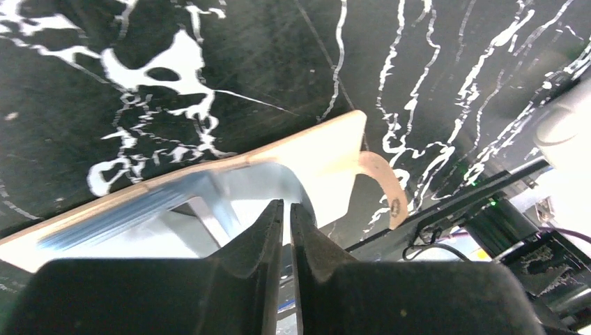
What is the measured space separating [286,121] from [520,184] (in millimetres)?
402

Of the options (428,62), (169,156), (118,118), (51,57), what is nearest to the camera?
(51,57)

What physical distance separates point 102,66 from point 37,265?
0.097 meters

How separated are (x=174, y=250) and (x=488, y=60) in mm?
193

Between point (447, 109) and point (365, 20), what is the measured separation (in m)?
0.102

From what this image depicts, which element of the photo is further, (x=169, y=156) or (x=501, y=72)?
(x=501, y=72)

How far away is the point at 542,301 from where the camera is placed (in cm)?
29.8

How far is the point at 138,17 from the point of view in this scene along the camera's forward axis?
0.080 metres

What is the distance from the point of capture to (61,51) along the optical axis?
78 mm

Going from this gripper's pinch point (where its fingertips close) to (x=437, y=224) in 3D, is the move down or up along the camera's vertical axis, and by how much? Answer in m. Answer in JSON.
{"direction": "down", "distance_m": 0.047}

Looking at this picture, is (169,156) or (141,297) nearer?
(141,297)

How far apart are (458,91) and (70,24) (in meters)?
0.183

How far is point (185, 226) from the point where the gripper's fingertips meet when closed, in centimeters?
4.8

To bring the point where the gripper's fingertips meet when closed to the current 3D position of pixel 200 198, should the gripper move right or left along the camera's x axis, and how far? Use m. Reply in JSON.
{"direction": "left", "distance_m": 0.036}

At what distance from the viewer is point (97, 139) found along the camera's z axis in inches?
3.96

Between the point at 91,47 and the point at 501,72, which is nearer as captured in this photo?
the point at 91,47

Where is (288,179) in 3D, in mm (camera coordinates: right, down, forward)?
(-1, 4, 147)

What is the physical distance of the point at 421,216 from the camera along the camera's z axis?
33.2 centimetres

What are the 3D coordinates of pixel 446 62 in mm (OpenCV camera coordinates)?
(78, -54, 149)

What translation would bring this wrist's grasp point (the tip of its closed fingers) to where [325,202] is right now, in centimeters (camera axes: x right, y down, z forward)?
(2.5, 0.2, 4.2)

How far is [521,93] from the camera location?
21.1cm

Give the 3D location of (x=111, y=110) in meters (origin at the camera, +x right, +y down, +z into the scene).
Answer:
(-0.057, -0.019, 0.095)

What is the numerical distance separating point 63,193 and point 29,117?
3.5 centimetres

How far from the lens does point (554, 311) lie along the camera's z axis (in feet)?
0.956

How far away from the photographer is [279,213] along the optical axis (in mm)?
129

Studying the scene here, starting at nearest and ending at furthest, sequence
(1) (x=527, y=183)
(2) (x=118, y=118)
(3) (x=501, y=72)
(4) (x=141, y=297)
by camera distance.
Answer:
(4) (x=141, y=297) < (2) (x=118, y=118) < (3) (x=501, y=72) < (1) (x=527, y=183)

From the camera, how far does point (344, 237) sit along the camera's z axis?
27.8 cm
